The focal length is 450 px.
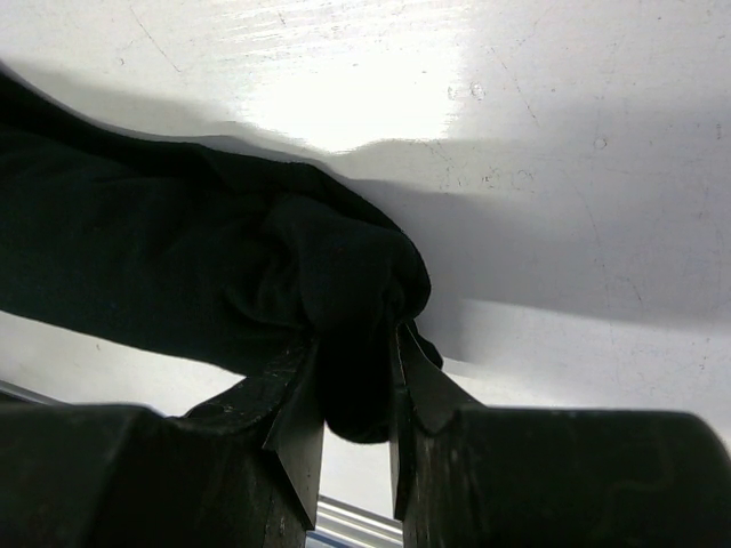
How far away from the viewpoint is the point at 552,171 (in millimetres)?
119

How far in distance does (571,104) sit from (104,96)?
0.519 ft

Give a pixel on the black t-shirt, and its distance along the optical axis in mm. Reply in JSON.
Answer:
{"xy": [171, 263], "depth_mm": 136}

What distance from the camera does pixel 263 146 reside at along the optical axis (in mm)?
150

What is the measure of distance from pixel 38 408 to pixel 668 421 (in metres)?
0.049

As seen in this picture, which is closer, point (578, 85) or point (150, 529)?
point (150, 529)

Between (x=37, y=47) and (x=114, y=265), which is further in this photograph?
(x=37, y=47)

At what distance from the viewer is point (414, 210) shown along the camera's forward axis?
5.60 inches

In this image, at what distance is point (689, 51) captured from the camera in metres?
0.093

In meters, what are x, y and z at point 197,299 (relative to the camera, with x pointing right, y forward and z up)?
(-0.054, 0.136, -0.008)

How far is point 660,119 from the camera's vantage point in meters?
0.102

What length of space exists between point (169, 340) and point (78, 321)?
35 millimetres

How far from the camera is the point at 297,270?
12.0cm

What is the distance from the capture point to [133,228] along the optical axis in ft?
0.454

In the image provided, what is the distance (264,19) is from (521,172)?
82mm

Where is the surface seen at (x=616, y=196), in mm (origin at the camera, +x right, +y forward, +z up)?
(63, 116, 19)

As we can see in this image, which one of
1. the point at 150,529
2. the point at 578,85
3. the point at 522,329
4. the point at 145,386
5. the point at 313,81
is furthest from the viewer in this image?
the point at 145,386

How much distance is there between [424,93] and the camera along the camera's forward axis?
0.119 metres
